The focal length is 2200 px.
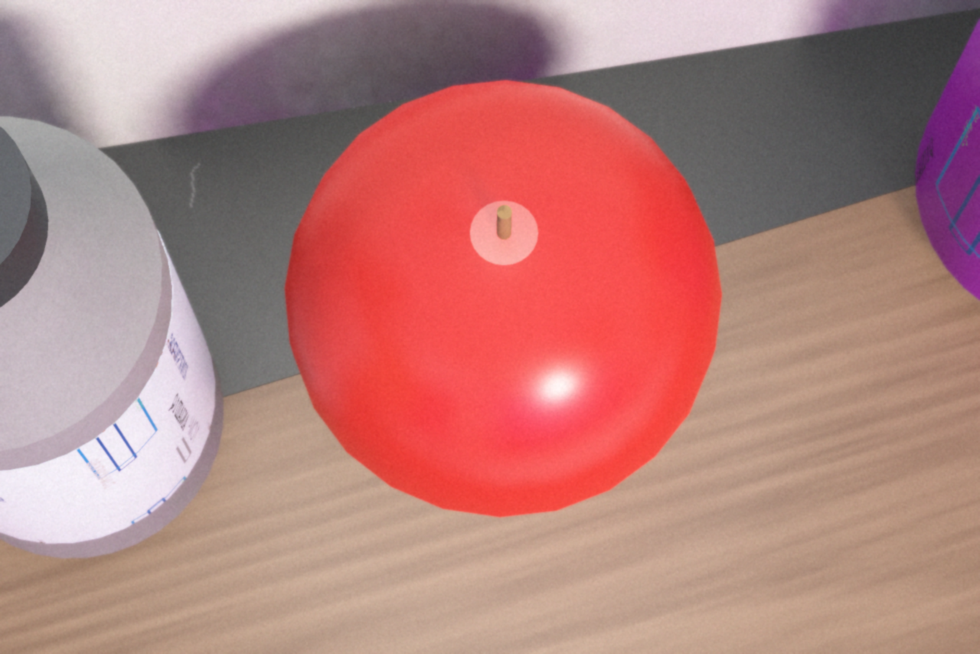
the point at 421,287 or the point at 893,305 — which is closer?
the point at 421,287

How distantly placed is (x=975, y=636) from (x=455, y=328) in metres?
0.128

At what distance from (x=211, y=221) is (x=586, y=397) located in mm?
110

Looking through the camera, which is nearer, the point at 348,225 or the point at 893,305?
the point at 348,225

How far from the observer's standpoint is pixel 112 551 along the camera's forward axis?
1.398 ft

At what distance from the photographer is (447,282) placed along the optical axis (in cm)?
36.8

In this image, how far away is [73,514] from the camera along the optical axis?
392mm

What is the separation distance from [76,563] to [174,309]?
82 millimetres

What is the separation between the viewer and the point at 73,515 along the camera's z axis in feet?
1.289

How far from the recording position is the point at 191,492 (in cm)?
42.6

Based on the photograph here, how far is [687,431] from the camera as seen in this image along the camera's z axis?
43.5 centimetres

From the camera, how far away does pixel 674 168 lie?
0.394 m

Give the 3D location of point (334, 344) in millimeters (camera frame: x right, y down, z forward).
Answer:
(-27, 3, 378)

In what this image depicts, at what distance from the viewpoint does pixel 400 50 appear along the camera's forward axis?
432mm

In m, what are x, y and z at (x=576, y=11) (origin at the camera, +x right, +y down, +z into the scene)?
(0.017, -0.061, 0.428)

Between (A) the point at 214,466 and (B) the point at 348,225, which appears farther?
(A) the point at 214,466

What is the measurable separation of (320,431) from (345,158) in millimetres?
67

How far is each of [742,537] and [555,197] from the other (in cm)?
9.3

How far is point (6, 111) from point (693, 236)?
138 millimetres

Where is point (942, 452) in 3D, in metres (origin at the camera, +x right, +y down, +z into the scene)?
(0.089, 0.025, 0.433)

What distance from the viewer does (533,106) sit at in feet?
1.261
